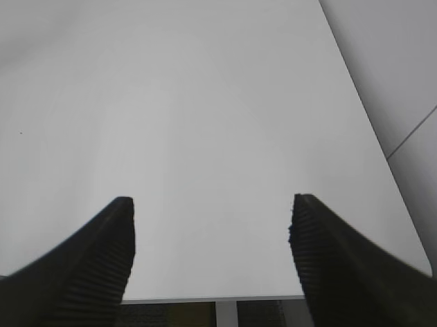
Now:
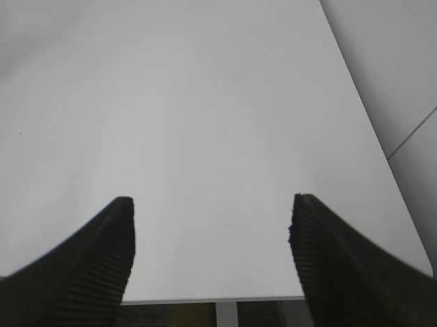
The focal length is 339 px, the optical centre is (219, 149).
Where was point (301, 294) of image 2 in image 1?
[301, 294]
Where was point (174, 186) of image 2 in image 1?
[174, 186]
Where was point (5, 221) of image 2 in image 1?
[6, 221]
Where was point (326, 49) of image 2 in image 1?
[326, 49]
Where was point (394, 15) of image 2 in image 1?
[394, 16]
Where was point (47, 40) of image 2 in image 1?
[47, 40]
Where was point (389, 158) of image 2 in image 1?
[389, 158]
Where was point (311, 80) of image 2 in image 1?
[311, 80]
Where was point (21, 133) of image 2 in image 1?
[21, 133]
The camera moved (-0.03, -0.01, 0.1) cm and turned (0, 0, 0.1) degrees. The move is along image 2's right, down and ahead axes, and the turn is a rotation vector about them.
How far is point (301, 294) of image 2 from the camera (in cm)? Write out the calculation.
Match in image 1: (301, 294)
Lens distortion: small
Corrected for the turn = (301, 294) rotated by (0, 0, -0.1) degrees = (301, 294)
Disparity in x = 301 − 301 = 0 px, too small to triangulate
Depth by eye ≈ 33.9 cm
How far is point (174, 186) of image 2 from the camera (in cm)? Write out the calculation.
Match in image 1: (174, 186)
Lens distortion: small
Corrected for the turn = (174, 186) rotated by (0, 0, -0.1) degrees = (174, 186)
Disparity in x = 174 − 174 = 0 px, too small to triangulate
Depth by eye ≈ 39.0 cm
